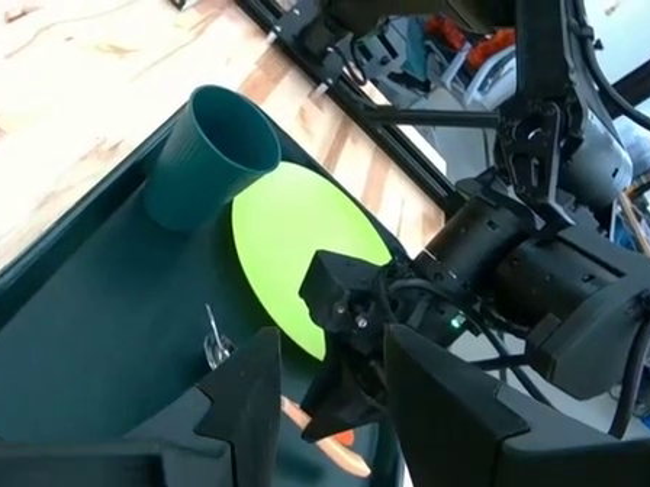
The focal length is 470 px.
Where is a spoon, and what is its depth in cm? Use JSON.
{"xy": [347, 458], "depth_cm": 37.6}
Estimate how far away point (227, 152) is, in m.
0.40
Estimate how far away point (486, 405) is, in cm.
6.6
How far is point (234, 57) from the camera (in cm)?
62.3
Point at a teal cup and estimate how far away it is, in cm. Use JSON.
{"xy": [205, 139], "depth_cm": 31.8}
